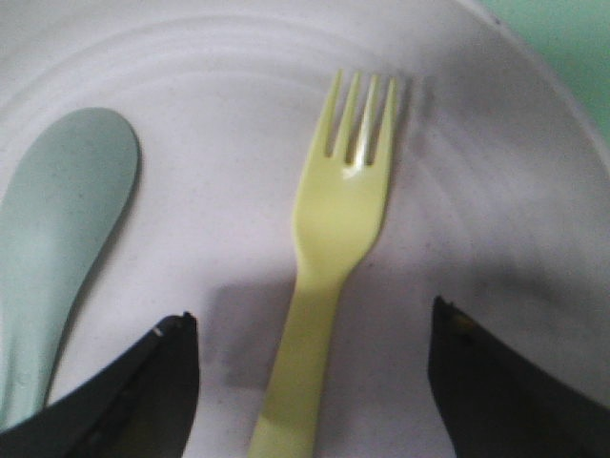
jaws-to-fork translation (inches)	right 0.3, then up 0.9, then forward 1.1
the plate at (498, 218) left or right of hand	right
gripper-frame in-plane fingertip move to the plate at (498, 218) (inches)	right 2.1, then up 0.9
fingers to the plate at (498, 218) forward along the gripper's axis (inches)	1.0
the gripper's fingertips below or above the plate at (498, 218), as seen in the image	below
